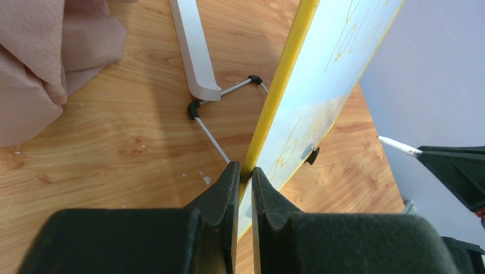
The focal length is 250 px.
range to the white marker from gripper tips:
25.2 cm.
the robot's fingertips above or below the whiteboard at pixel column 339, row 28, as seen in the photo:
Below.
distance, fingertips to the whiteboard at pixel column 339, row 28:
9.4 cm.
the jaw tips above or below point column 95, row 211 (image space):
Above.
